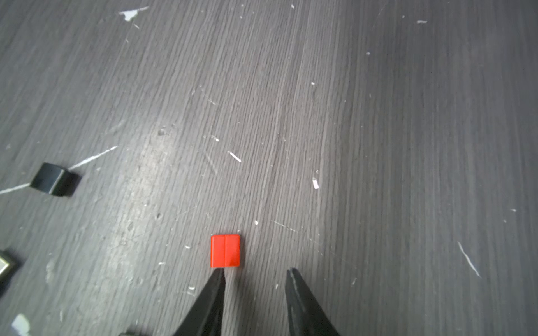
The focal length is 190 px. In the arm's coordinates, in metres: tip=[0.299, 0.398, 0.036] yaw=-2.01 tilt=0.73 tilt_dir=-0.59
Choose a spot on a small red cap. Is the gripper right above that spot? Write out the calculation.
Small red cap: pixel (225, 251)
Spot straight below the gripper: (256, 268)
Error right in the image ≈ -0.019 m
Error up in the image ≈ 0.010 m
Image right, in the arm's axes = (cos(yaw), sin(yaw)) = (cos(-2.01), sin(-2.01)) = (-0.425, -0.905)
Image up, in the arm's axes = (-sin(yaw), cos(yaw)) = (0.905, -0.425)
Move = error right × image right + error up × image up = -0.019 × (-0.425, -0.905) + 0.010 × (0.905, -0.425) = (0.017, 0.013) m
Goal = tip + move = (0.299, 0.398) + (0.017, 0.013) = (0.316, 0.411) m
Length of the move = √(0.017² + 0.013²) = 0.021 m
Lined up (within 0.02 m)? 0.021 ≥ 0.02, so no
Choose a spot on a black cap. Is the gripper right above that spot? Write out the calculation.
Black cap: pixel (54, 183)
Spot straight below the gripper: (256, 268)
Error right in the image ≈ -0.116 m
Error up in the image ≈ 0.044 m
Image right, in the arm's axes = (cos(yaw), sin(yaw)) = (cos(-2.01), sin(-2.01)) = (-0.425, -0.905)
Image up, in the arm's axes = (-sin(yaw), cos(yaw)) = (0.905, -0.425)
Move = error right × image right + error up × image up = -0.116 × (-0.425, -0.905) + 0.044 × (0.905, -0.425) = (0.089, 0.086) m
Goal = tip + move = (0.299, 0.398) + (0.089, 0.086) = (0.388, 0.484) m
Length of the move = √(0.089² + 0.086²) = 0.124 m
Lined up (within 0.02 m)? 0.124 ≥ 0.02, so no
